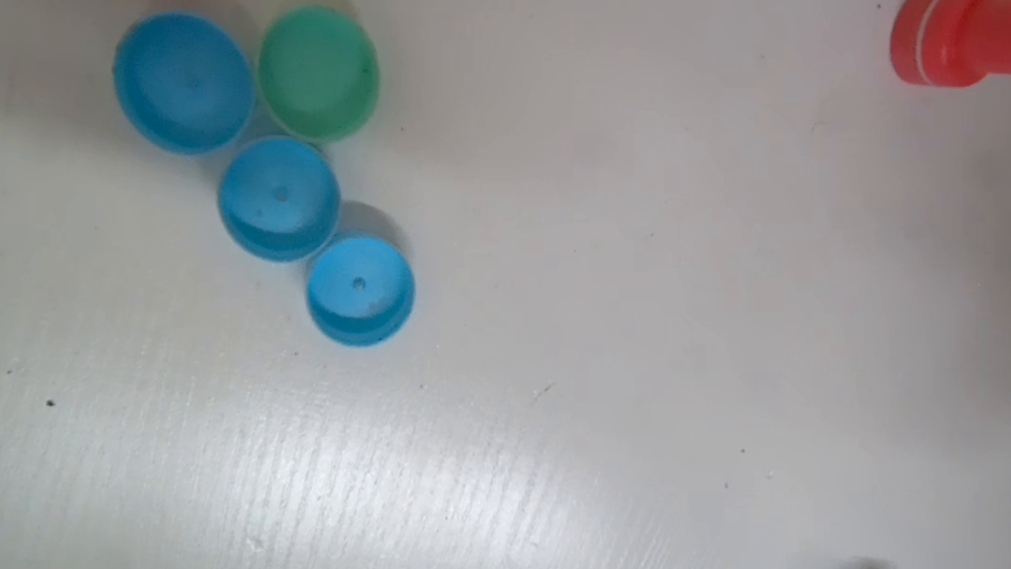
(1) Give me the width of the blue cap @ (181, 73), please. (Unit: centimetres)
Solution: 2.6 cm
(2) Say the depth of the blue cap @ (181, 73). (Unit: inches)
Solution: 5.1 in
